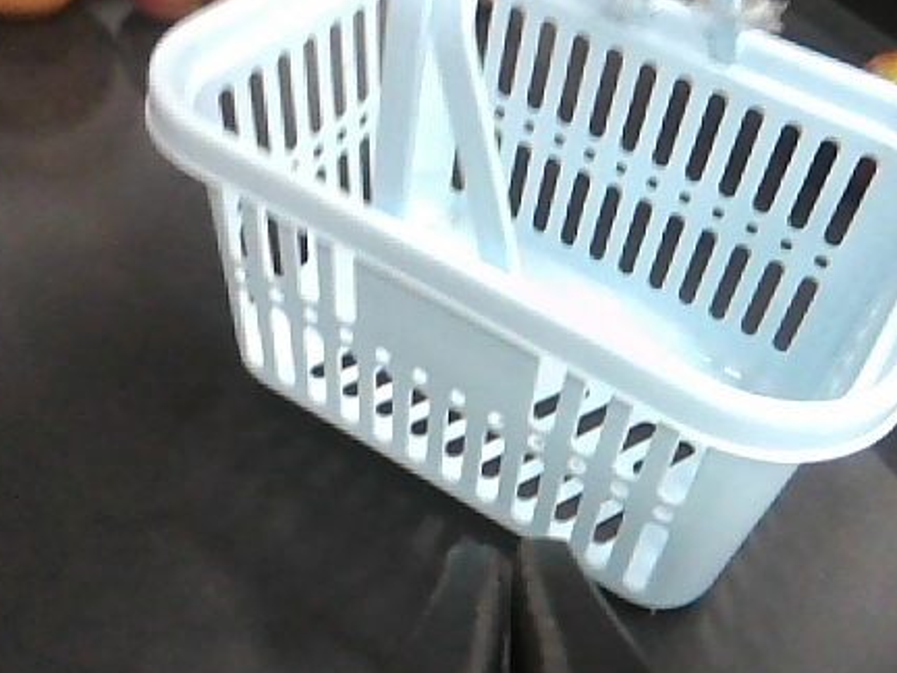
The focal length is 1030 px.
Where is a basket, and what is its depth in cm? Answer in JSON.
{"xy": [609, 254], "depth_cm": 50.5}
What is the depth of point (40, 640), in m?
0.362
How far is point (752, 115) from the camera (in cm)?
48.0
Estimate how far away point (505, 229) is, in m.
0.292
